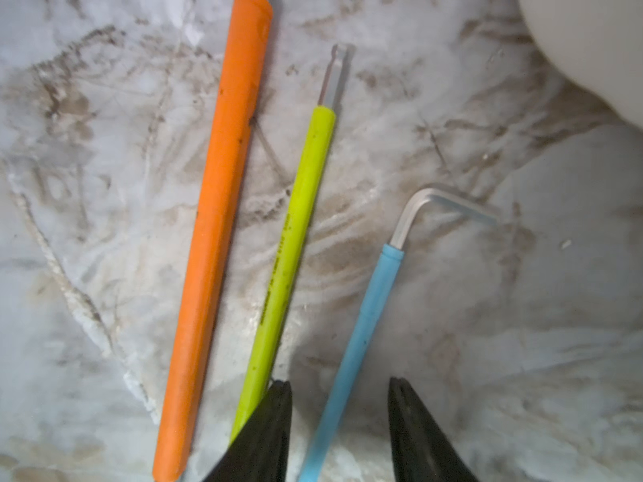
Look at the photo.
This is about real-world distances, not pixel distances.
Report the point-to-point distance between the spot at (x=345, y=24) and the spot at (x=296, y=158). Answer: Roughly 43 mm in a straight line.
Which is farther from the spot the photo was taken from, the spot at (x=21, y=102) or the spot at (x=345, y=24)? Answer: That's the spot at (x=21, y=102).
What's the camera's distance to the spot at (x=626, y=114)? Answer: About 74 mm from the camera.
